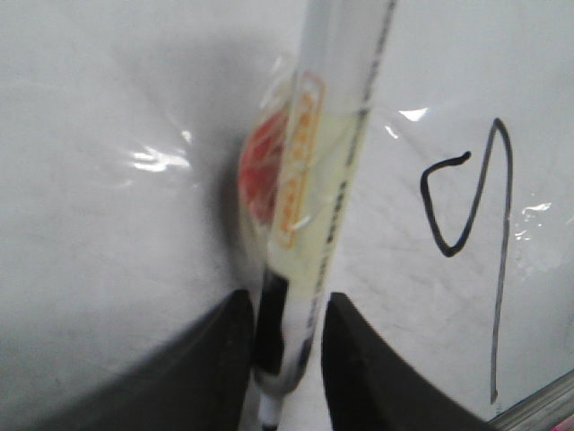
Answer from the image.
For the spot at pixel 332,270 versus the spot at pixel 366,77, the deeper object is the spot at pixel 332,270.
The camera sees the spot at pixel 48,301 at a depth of 10.7 centimeters.
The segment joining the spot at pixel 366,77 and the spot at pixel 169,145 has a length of 5.4 centimeters.
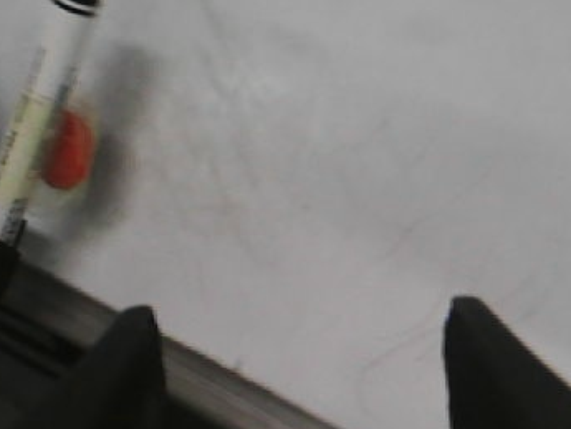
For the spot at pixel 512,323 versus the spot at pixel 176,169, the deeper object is the spot at pixel 176,169.
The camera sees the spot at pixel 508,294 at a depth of 25.0 centimeters.
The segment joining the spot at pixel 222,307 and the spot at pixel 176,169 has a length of 5.4 centimeters.
